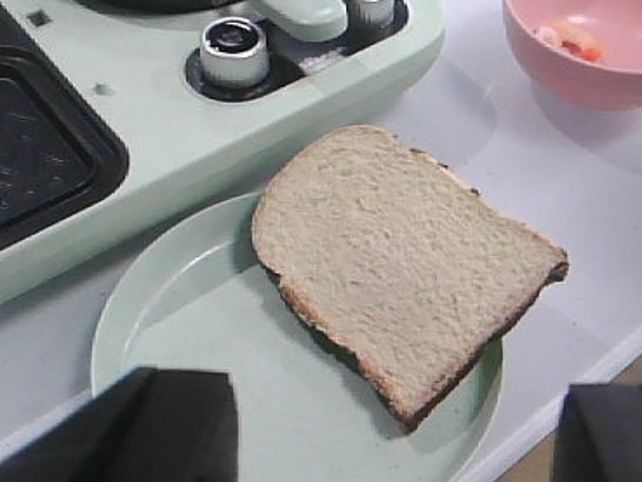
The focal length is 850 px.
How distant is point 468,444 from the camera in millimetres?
372

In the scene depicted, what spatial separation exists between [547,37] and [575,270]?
6.44 inches

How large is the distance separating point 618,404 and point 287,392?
0.305 metres

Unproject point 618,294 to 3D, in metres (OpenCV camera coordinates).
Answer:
(0.155, 0.028, 0.434)

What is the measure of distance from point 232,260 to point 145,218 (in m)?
0.049

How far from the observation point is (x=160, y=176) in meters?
0.405

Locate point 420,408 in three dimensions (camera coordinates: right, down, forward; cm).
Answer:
(4.3, 7.3, 37.1)

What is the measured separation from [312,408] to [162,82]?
0.180m

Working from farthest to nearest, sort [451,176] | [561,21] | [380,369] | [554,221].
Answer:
[561,21], [554,221], [451,176], [380,369]

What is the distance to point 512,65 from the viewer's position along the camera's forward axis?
1.769ft

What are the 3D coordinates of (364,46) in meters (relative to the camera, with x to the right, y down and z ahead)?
(0.024, -0.105, 0.460)

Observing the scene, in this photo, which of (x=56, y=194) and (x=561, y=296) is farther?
(x=561, y=296)

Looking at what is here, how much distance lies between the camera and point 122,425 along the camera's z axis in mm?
100

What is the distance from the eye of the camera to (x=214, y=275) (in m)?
0.435

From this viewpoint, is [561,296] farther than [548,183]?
No

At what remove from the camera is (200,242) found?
438 mm

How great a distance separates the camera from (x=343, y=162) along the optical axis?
434mm

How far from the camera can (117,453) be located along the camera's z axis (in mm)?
96

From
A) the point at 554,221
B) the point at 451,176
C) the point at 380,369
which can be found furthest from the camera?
the point at 554,221

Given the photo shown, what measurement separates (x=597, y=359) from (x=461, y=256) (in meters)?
0.087

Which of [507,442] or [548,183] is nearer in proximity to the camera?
[507,442]

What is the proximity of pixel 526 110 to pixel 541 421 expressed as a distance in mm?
206

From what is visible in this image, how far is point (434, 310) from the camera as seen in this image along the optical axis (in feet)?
1.298
